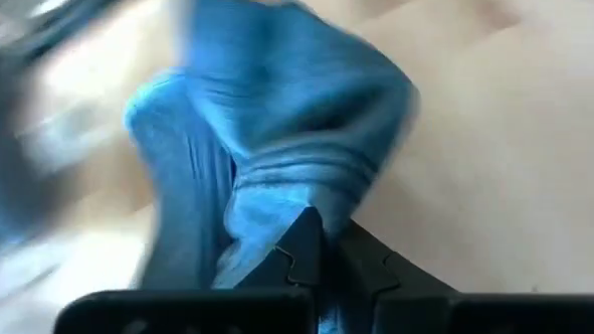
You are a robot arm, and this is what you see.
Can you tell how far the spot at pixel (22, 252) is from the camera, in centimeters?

38 cm

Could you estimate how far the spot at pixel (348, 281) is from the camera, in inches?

3 in

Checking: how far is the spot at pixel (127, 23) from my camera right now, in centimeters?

50 cm

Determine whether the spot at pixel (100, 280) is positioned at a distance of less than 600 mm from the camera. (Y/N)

Y

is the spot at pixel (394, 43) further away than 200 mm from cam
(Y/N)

Y

